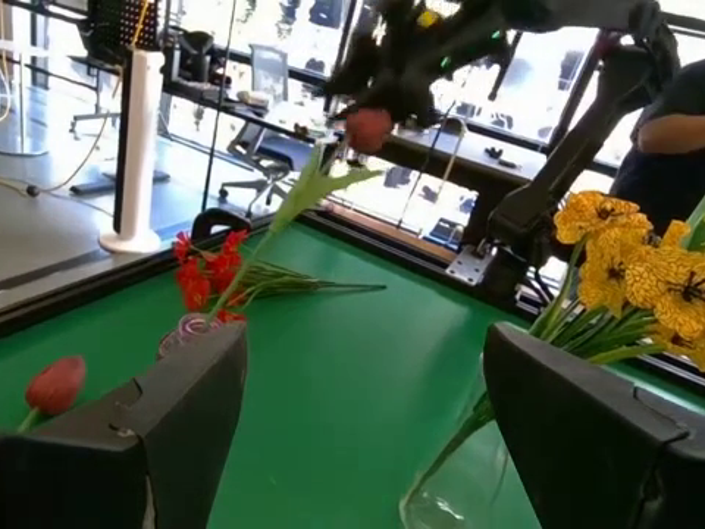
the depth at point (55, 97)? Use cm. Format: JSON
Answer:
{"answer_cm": 382.0}
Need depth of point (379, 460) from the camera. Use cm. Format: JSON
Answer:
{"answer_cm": 39.8}
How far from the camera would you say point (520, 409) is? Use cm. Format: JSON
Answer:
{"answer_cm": 9.3}
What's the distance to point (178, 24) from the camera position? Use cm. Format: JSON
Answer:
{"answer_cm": 245.2}
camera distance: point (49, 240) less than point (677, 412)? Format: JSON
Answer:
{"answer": false}
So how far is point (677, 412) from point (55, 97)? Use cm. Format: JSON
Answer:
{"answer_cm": 475.9}
